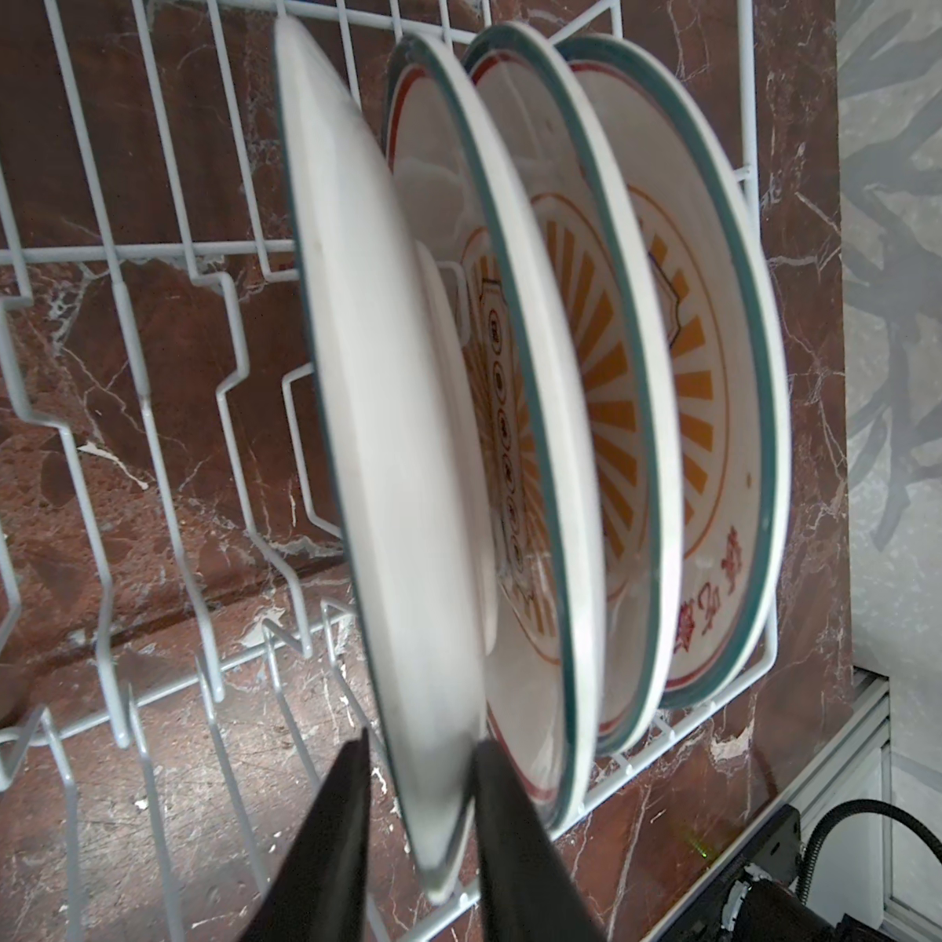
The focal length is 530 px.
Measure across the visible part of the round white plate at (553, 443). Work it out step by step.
Actual span ≈ 13.2 cm
Edges: (443, 46), (580, 803)
Span in pixels = √((580 − 443)² + (803 − 46)²) = 769 px
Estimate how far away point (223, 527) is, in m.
0.227
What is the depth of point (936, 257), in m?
0.484
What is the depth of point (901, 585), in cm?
56.9
